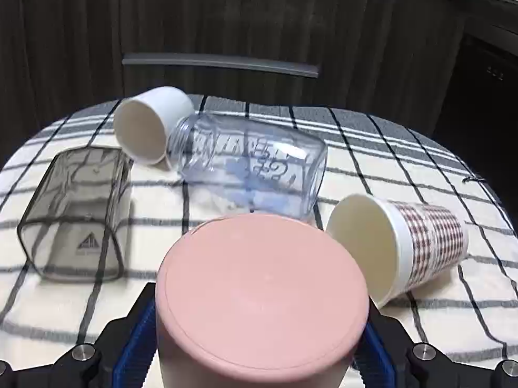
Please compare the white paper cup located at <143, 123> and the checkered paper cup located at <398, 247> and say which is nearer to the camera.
the checkered paper cup
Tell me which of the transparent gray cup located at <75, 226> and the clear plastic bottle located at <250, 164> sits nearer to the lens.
the transparent gray cup
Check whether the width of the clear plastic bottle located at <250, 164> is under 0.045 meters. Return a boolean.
false
